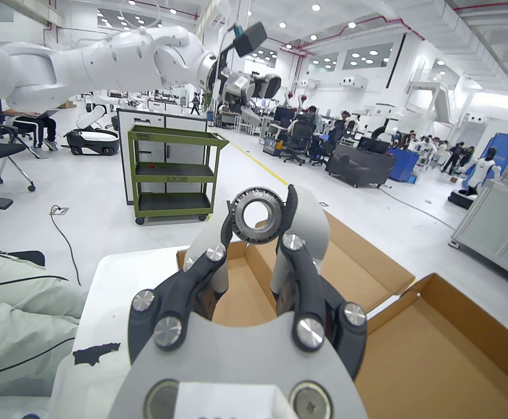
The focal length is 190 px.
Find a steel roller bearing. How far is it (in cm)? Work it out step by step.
Position in the image: (265, 233)
Edges: (257, 187), (257, 244)
Size in the image = 244 - 187 = 57 px
Physical size ≈ 3.6 cm
Depth = focal length · physical size / size in the image = 190 · 3.6 / 57 = 12.0 cm
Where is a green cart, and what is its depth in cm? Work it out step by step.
Position in the image: (149, 204)
Edges: (178, 129), (178, 215)
Size in the image = 215 - 129 = 86 px
Physical size ≈ 71.2 cm
Depth = focal length · physical size / size in the image = 190 · 71.2 / 86 = 157.3 cm
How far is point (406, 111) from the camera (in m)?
4.235
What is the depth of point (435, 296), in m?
0.282
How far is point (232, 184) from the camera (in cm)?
245.3
